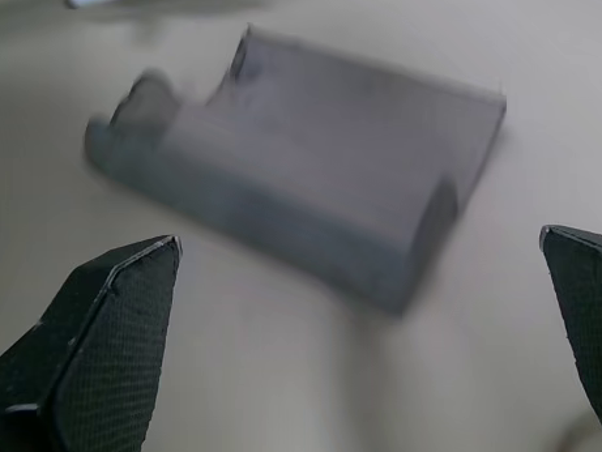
> Depth reading at point (264, 278)?
Around 20.2 cm.
> Estimate the true distance between point (264, 278) and point (115, 434).
Close to 13.2 cm.
> State how much farther from the camera point (293, 269) is than point (136, 307).
It's 12.3 cm farther away.
> Tell me how far into the scene point (366, 451) sits, measured from the camera.
It's about 15.9 cm away.
> For point (336, 393) and point (115, 434), how much farther from the camera is the first?
10.1 cm more distance.
> Can you tell how far point (203, 222) is from the camera?
It's 22.3 cm away.
